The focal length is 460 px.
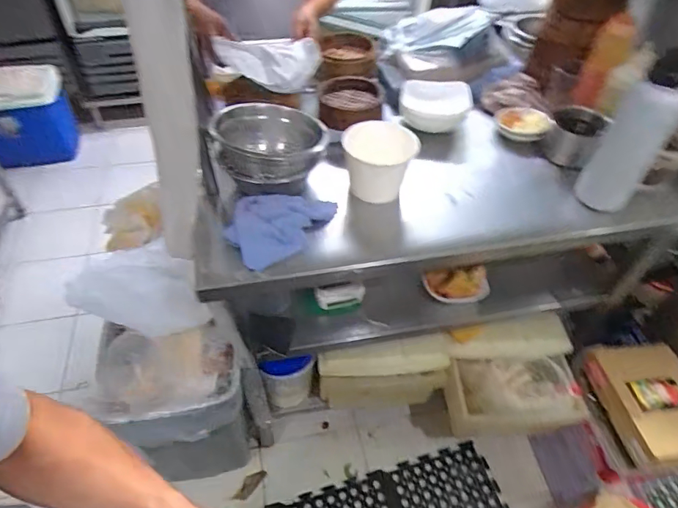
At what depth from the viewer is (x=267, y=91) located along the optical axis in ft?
3.178

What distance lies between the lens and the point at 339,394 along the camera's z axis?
1232 mm

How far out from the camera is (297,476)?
1326mm

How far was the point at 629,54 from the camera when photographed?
3.295 ft

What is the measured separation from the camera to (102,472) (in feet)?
1.240

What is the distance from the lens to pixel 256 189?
83.9 centimetres

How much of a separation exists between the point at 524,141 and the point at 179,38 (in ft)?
2.423

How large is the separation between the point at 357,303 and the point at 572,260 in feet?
1.737

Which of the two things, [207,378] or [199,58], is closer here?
[199,58]

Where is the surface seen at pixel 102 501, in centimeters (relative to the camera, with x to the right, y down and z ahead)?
(-19.3, 20.3, 37.4)

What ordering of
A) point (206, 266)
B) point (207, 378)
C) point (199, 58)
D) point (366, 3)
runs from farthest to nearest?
point (366, 3) > point (207, 378) > point (199, 58) > point (206, 266)

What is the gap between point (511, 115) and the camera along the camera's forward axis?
105.7cm

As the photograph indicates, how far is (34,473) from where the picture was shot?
368mm

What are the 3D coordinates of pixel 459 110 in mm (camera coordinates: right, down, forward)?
(262, -312, 998)

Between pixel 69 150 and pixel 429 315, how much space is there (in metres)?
1.754

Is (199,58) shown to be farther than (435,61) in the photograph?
No

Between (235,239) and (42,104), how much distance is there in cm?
161.7

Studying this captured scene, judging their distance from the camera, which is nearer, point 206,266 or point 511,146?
point 206,266

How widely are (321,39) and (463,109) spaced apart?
14.86 inches

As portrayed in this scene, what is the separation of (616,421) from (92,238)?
6.192ft

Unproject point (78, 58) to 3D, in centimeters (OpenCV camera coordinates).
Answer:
(-110.0, -82.3, 193.3)

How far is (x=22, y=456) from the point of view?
0.363m

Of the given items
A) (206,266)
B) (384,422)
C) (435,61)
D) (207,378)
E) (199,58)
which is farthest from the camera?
(384,422)
